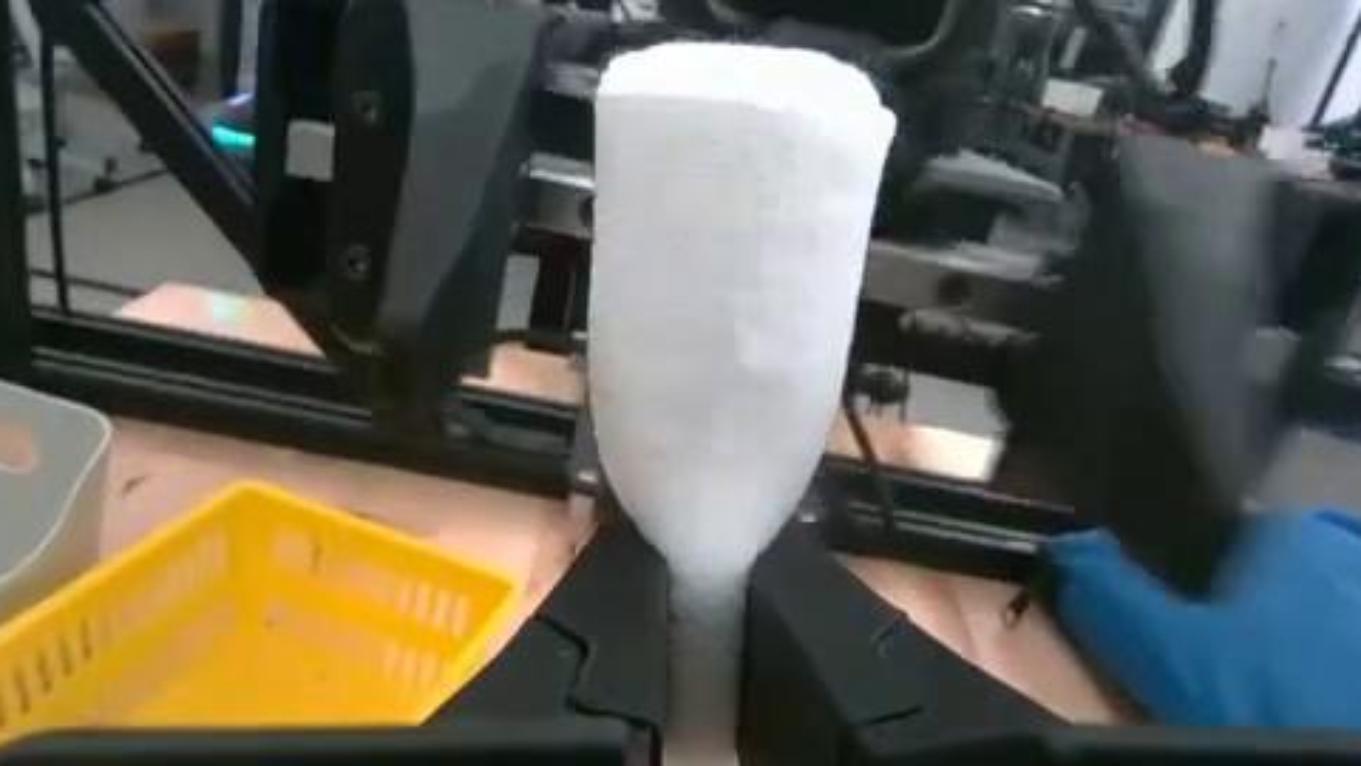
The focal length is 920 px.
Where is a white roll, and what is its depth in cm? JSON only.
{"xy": [744, 129], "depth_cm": 8.0}
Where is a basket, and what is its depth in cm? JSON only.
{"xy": [276, 617], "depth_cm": 32.0}
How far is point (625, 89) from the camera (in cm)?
8.4
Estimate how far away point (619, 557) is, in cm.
8.8
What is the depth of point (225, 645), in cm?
30.9
